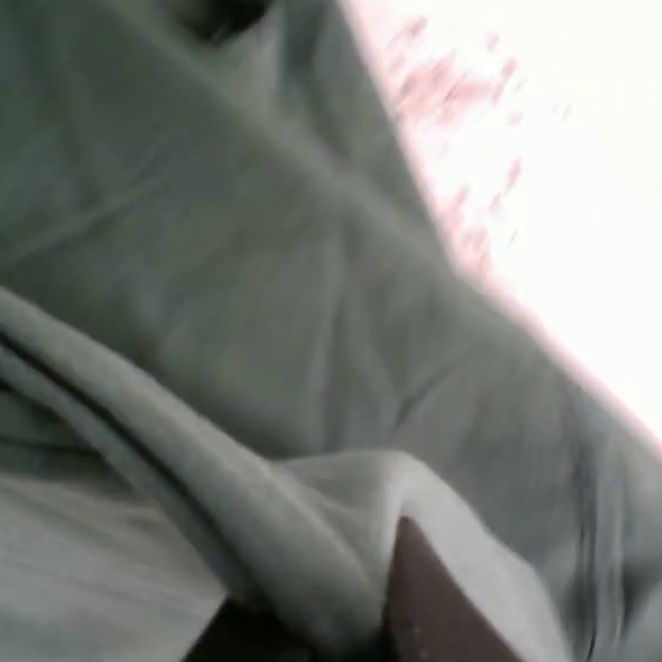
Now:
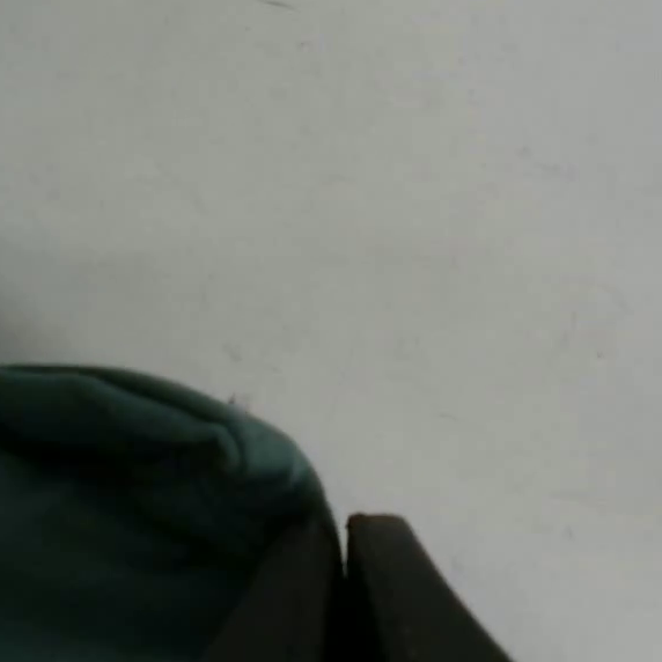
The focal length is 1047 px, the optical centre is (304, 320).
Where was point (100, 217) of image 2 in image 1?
out of view
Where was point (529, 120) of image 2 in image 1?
out of view
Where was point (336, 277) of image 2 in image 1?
out of view
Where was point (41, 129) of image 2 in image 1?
out of view
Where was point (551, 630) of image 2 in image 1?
out of view
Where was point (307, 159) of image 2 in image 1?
out of view
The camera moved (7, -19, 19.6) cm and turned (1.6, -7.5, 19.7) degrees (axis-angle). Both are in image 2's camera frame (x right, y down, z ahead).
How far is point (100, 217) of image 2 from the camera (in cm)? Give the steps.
Match in image 1: out of view, so can't triangulate
Depth ≈ 16.3 cm
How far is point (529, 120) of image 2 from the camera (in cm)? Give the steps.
Match in image 1: out of view, so can't triangulate
Depth ≈ 17.4 cm
